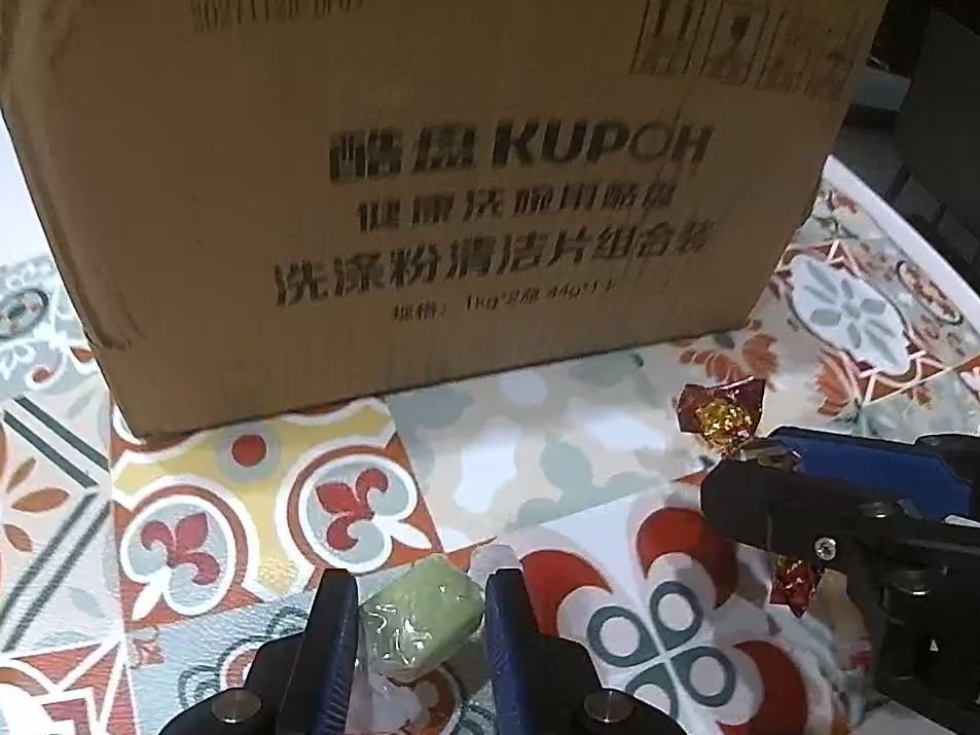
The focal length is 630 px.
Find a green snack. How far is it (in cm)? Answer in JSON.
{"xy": [430, 609], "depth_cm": 12.9}
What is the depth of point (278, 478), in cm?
18.5
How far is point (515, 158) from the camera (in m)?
0.14
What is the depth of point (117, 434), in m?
0.19
